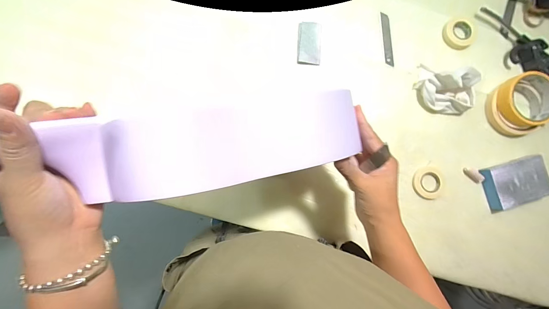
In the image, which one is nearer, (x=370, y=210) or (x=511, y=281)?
(x=370, y=210)

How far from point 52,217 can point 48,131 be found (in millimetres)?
60

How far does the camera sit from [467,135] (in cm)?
47.4

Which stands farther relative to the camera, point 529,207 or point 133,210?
point 133,210

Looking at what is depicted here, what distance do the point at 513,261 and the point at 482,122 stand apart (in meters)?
0.244

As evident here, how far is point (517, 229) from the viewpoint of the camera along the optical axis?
45.9cm

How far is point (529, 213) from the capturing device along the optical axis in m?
0.458

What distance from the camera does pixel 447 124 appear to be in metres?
0.470

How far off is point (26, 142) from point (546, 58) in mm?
720

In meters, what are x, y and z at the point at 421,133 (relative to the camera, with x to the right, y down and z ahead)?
(0.257, -0.036, 0.467)

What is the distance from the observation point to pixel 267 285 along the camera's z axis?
0.641 feet

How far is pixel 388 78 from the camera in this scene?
473 mm

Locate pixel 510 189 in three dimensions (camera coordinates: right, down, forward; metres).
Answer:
(0.389, 0.057, 0.441)

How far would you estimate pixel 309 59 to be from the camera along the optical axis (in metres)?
0.463

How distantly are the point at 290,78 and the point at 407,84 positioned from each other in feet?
0.680

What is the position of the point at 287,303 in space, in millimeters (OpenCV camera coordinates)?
(8, 96, 172)

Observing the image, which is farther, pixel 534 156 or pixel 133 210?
pixel 133 210

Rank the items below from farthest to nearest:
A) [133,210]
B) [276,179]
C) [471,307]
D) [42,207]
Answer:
[471,307]
[133,210]
[276,179]
[42,207]

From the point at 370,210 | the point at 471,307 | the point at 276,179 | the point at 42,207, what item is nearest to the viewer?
the point at 42,207

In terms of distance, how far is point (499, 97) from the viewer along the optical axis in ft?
1.513

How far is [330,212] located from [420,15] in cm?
39.5

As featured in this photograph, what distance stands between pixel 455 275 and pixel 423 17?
1.489ft

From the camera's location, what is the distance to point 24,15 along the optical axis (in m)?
0.436
